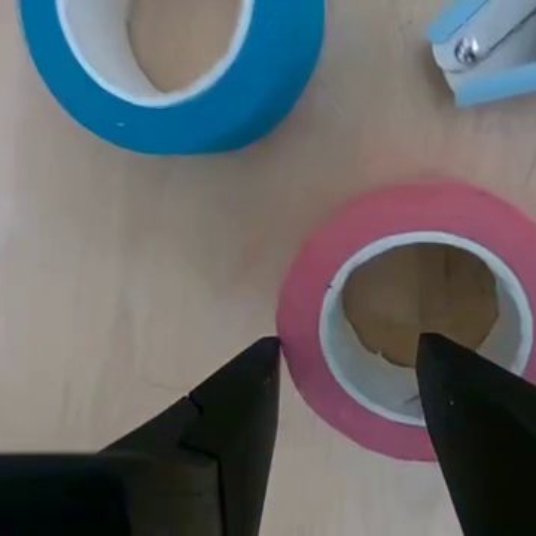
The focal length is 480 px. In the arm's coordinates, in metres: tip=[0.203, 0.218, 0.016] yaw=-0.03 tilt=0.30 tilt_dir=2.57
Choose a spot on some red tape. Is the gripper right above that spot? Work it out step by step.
Red tape: pixel (432, 319)
Where the gripper would land: (347, 353)
Offset right in the picture ≈ 0.019 m
Offset up in the picture ≈ 0.004 m
Picture right, in the arm's axes = (cos(yaw), sin(yaw)) = (cos(-0.03), sin(-0.03)) = (1.000, -0.030)
Picture up, in the arm's axes = (-sin(yaw), cos(yaw)) = (0.030, 1.000)
Move = offset right * picture right + offset up * picture up = 0.019 * (1.000, -0.030) + 0.004 * (0.030, 1.000) = (0.019, 0.003) m
Target = tip + move = (0.203, 0.218) + (0.019, 0.003) = (0.222, 0.221) m
Length of the move = sqrt(0.019^2 + 0.003^2) = 0.019 m
Lined up (within 0.02 m)? 0.019 < 0.02, so yes
